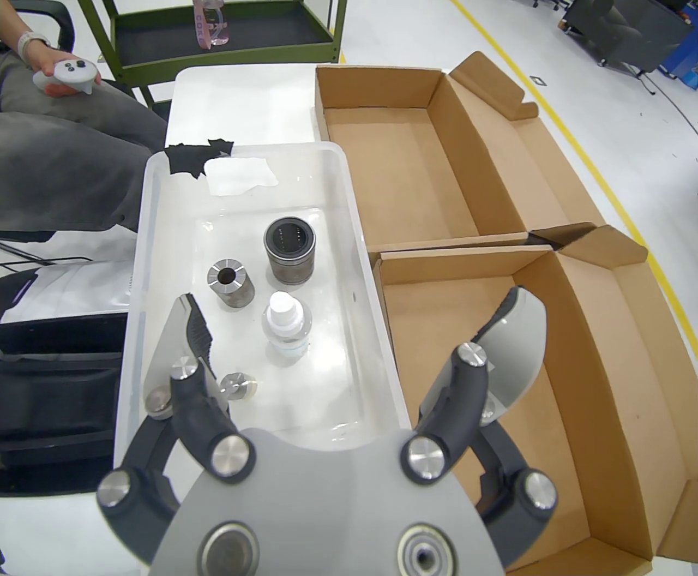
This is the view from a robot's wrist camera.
The nearer to the camera, of the spot at column 511, row 191 and the spot at column 162, row 429, is the spot at column 162, row 429.
The depth of the spot at column 133, row 479 is 6.4 centimeters.
Looking at the spot at column 193, row 217 and the spot at column 91, row 492, what sits nearer the lens is the spot at column 193, row 217.
The spot at column 252, row 184 sits 30.4 centimeters from the camera.
